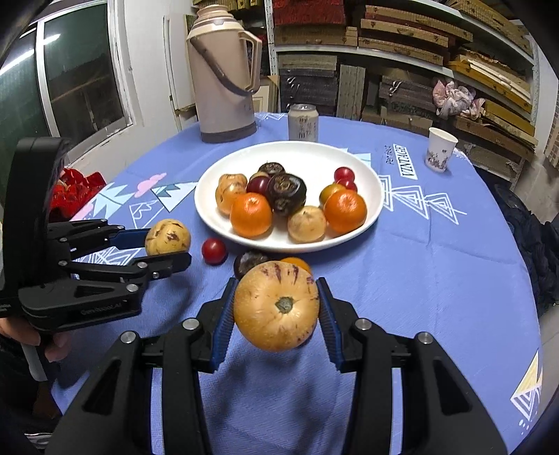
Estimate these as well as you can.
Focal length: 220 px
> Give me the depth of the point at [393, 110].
roughly 102.5 centimeters
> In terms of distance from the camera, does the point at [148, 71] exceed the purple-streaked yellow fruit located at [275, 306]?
yep
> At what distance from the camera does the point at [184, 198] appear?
roughly 32.9 centimeters
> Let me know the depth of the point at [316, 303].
roughly 10.2 centimeters
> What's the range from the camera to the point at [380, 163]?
roughly 38.0 centimeters
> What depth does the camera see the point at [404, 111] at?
roughly 99.2 centimeters
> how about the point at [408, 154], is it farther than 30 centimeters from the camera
yep
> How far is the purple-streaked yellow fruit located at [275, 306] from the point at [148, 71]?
roughly 164.0 centimeters
